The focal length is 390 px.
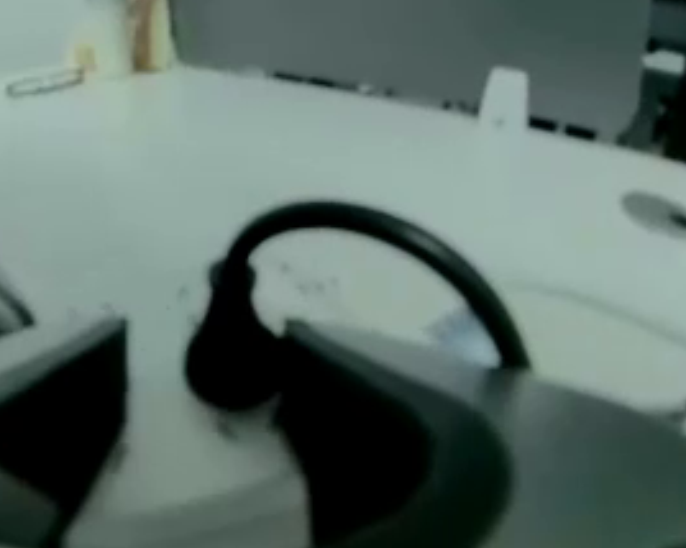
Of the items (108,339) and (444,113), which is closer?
(108,339)

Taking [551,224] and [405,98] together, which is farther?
[405,98]

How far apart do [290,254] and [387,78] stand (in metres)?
0.30

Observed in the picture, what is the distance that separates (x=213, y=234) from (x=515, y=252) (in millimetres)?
173

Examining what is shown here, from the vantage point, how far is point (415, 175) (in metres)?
0.30

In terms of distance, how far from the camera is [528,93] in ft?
1.16

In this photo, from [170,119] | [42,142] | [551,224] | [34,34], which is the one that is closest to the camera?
[551,224]

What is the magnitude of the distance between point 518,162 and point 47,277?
35.1 centimetres

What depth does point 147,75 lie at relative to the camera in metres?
0.53

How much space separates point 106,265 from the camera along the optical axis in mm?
181

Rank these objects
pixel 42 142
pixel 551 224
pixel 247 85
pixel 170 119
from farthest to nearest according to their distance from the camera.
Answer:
pixel 247 85 → pixel 170 119 → pixel 42 142 → pixel 551 224

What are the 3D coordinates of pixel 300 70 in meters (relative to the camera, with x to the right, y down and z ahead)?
(-0.043, -0.265, 0.467)

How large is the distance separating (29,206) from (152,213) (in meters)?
0.10

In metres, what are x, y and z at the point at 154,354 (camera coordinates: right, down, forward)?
(-0.073, 0.037, 0.150)

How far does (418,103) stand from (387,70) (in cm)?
5.3

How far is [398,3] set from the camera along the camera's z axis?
1.174ft

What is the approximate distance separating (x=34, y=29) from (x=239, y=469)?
4.757ft

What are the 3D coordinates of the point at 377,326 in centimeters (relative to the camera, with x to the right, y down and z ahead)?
(1.5, 2.3, 18.4)

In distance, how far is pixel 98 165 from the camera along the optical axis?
0.869 ft

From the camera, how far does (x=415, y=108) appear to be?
425 mm

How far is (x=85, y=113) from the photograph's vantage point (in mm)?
364

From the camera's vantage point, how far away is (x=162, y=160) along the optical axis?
28.2 cm
